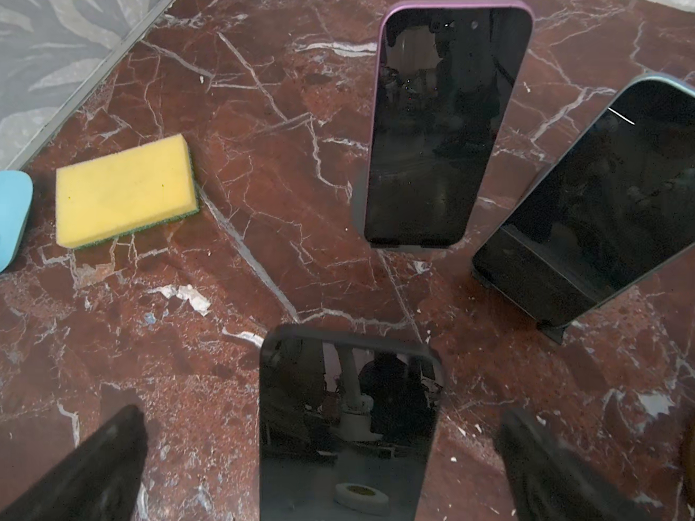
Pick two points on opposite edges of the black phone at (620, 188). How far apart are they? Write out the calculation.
Actual span ≈ 7.6 cm
Opposite edges: (582, 132), (670, 259)
Apparent span = sqrt((670 - 582)^2 + (259 - 132)^2) = 155 px
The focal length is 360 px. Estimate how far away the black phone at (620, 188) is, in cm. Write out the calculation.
Depth = focal length * actual span / apparent span = 360 * 7.6 / 155 = 17.7 cm
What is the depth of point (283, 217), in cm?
31.1
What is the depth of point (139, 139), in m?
0.35
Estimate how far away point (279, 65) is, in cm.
37.5
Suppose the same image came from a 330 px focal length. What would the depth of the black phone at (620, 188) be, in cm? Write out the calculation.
Depth = focal length * actual span / apparent span = 330 * 7.6 / 155 = 16.2 cm
